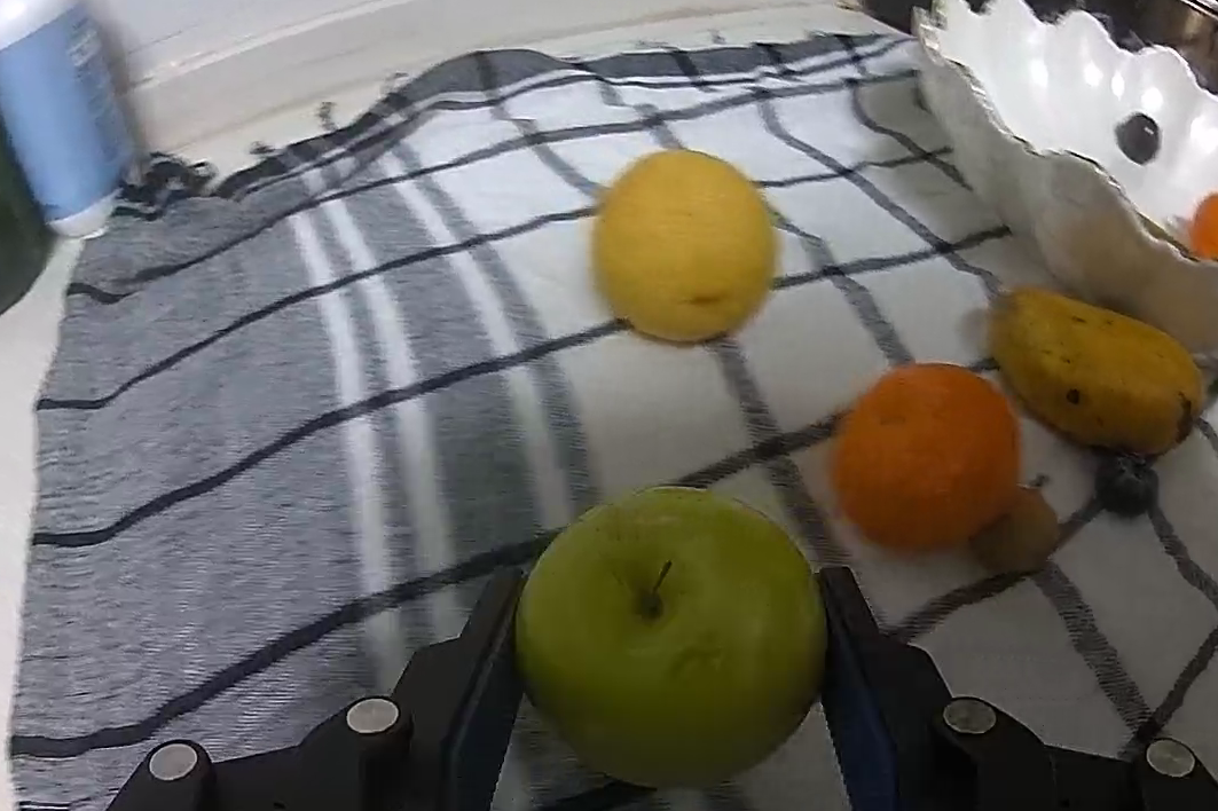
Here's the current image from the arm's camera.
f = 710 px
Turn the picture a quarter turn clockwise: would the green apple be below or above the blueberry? above
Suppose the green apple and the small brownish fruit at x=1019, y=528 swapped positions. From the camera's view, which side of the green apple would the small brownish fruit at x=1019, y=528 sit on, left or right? left
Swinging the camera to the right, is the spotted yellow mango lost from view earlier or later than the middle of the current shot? later
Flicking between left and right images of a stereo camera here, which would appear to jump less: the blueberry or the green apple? the blueberry
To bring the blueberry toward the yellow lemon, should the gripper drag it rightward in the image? no
